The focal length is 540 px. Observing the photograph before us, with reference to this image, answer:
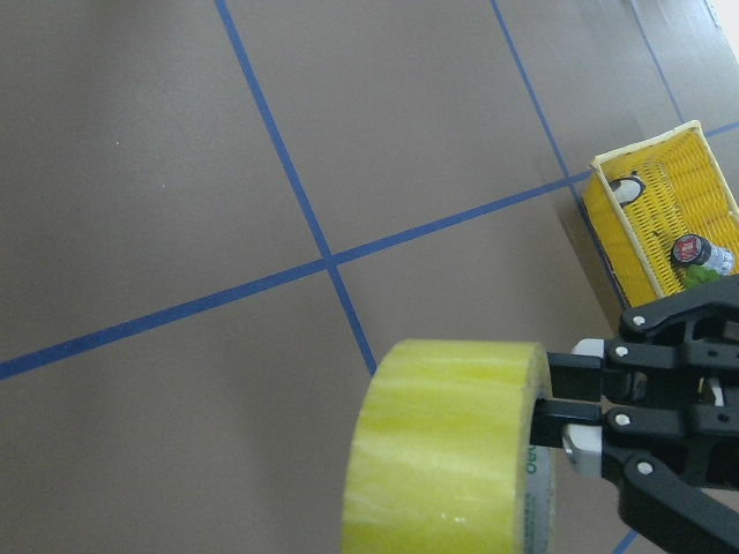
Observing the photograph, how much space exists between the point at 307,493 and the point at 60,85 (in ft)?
1.155

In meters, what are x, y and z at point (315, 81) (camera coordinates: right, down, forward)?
(-0.052, -0.191, 0.516)

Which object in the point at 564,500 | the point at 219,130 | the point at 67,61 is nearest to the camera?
the point at 67,61

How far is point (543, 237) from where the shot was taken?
64.6 cm

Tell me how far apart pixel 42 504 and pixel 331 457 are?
0.651 ft

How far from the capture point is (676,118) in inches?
36.72

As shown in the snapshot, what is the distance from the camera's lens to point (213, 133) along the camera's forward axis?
0.443 m

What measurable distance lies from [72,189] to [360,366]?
0.259 meters

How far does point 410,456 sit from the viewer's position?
0.163 meters

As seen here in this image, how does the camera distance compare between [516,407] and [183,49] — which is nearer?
[516,407]

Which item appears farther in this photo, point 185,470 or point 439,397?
point 185,470

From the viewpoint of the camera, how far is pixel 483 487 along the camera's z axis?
0.154 m

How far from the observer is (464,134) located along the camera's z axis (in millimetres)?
615

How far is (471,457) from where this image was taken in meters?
0.160

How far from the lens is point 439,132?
0.593 m

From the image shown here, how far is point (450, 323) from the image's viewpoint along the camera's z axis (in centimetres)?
53.2

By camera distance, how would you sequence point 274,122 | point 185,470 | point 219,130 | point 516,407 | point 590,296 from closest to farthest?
point 516,407 → point 185,470 → point 219,130 → point 274,122 → point 590,296

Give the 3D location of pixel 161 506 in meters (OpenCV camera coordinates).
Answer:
(-0.138, 0.150, 0.354)

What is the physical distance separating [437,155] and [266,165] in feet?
0.670

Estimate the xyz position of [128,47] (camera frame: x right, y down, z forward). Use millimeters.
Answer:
(-190, -183, 422)

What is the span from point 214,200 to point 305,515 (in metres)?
0.254

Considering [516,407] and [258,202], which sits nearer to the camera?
[516,407]

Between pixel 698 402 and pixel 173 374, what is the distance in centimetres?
31.7
